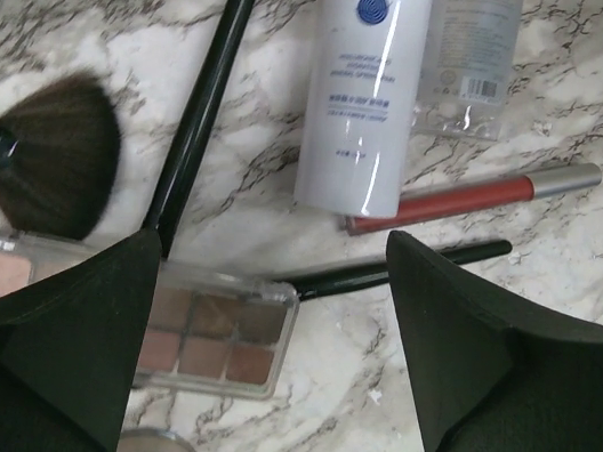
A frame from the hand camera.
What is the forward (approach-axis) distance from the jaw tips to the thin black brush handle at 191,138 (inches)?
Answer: Roughly 2.1 inches.
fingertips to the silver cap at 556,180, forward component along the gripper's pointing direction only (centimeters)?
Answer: Roughly 6.3 centimeters.
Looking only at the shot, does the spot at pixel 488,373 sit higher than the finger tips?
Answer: No.
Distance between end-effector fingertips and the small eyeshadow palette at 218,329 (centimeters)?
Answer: Roughly 6.5 centimeters.
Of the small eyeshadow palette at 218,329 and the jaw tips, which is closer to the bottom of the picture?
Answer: The small eyeshadow palette at 218,329.
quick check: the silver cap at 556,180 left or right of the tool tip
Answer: Right.
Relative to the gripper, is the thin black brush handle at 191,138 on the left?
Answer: Yes.
